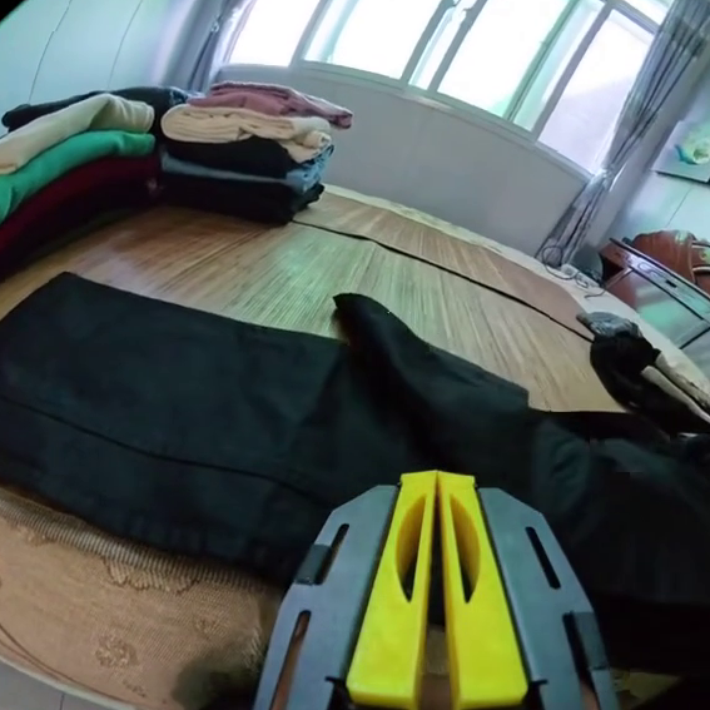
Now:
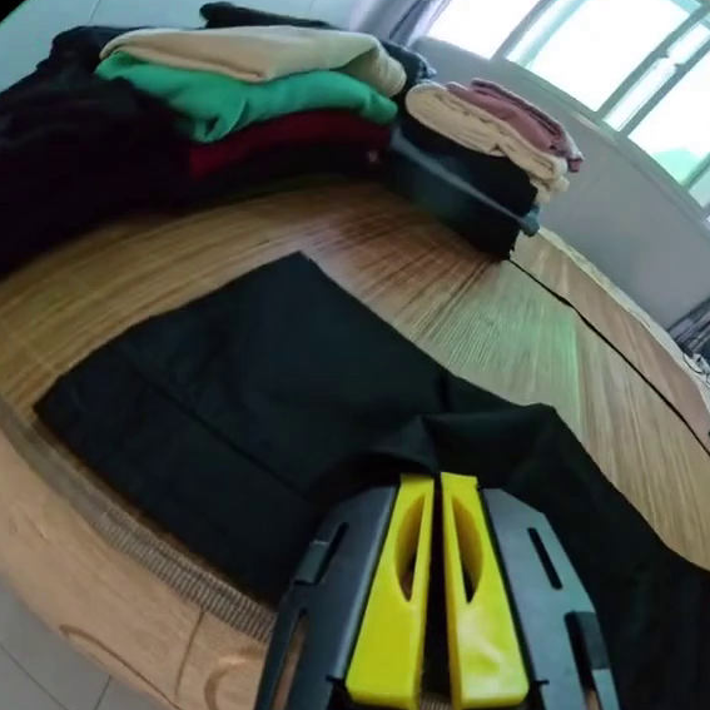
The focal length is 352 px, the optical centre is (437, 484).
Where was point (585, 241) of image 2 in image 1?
[426, 200]
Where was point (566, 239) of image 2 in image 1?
[408, 205]
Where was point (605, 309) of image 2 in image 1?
[429, 240]
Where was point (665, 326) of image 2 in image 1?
[527, 251]
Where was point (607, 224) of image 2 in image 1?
[442, 178]
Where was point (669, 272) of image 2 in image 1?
[517, 202]
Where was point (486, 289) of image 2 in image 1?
[255, 246]
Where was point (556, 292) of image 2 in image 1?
[354, 234]
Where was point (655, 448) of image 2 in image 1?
[473, 323]
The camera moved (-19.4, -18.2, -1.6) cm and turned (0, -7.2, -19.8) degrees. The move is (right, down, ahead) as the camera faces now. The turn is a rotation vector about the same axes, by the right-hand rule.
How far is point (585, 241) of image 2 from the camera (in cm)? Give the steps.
In image 1: (426, 200)
Lens distortion: too large to triangulate
Depth: about 211.4 cm
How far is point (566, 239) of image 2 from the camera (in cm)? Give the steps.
In image 1: (408, 205)
Lens distortion: too large to triangulate
Depth: about 213.9 cm
